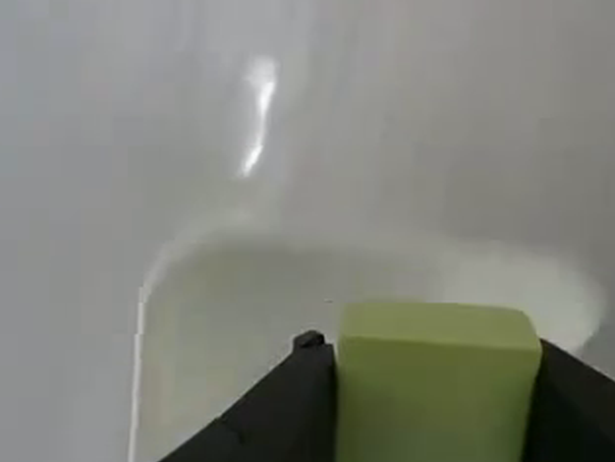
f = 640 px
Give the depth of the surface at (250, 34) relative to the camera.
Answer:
About 10.4 inches.
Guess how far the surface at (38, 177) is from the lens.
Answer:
About 9.7 inches.
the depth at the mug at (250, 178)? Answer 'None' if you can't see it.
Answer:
None
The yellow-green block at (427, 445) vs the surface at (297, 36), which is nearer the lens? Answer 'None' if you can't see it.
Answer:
The yellow-green block at (427, 445).
